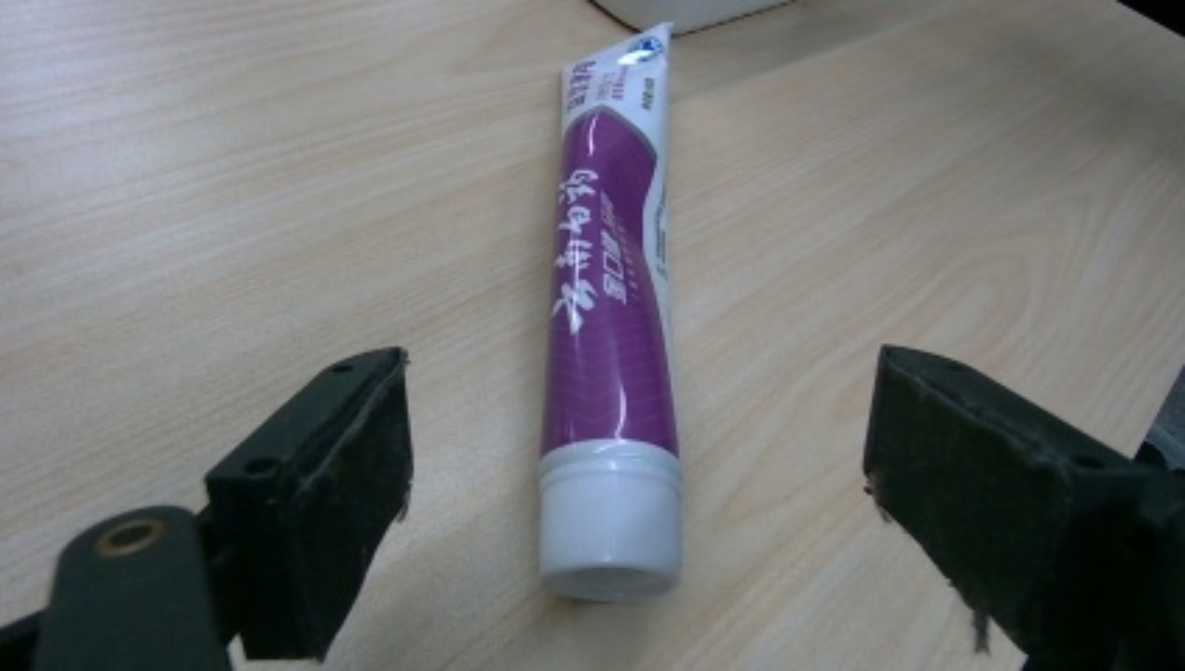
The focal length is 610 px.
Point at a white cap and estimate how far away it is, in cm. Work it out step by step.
Location: (610, 538)
Opposite edges: (610, 443), (610, 599)
Span in the image = 599 - 443 = 156 px
Actual span ~ 3.0 cm
Depth = focal length * actual span / span in the image = 610 * 3.0 / 156 = 11.7 cm
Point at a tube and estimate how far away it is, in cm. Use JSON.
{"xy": [610, 471], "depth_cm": 11.5}
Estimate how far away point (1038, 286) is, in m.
0.225
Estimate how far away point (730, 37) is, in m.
0.286
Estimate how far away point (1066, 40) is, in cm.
38.8
